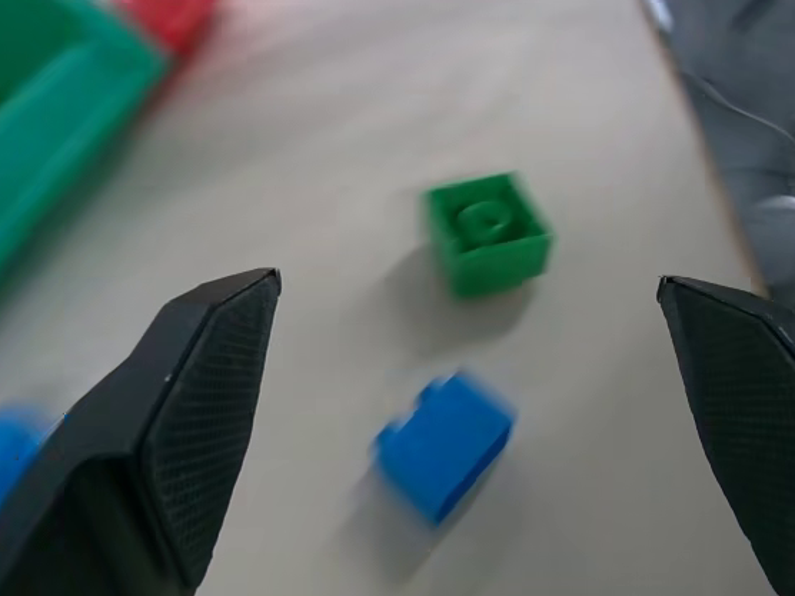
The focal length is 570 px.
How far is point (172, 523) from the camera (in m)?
0.061
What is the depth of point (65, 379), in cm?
16.4
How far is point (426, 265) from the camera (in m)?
0.192
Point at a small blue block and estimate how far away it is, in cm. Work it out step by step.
Position in the image: (432, 455)
Edge pixels: (399, 490), (486, 393)
Apparent span = sqrt((486 - 399)^2 + (490 - 393)^2) = 130 px
True span: about 3.2 cm
Distance from the camera = focal length * true span / apparent span = 570 * 3.2 / 130 = 14.0 cm
